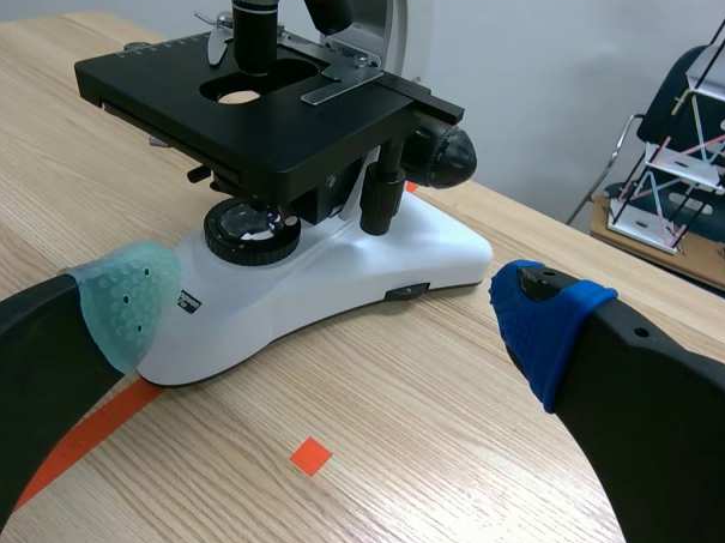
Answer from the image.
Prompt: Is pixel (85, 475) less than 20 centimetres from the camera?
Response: no

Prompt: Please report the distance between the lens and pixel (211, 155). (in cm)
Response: 20.6 centimetres

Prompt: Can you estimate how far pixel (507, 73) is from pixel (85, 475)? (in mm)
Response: 1336 millimetres

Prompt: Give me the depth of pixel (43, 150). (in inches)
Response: 19.1 inches

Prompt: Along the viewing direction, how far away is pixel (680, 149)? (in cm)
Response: 107.2 centimetres

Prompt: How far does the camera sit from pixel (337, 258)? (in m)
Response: 0.346 metres

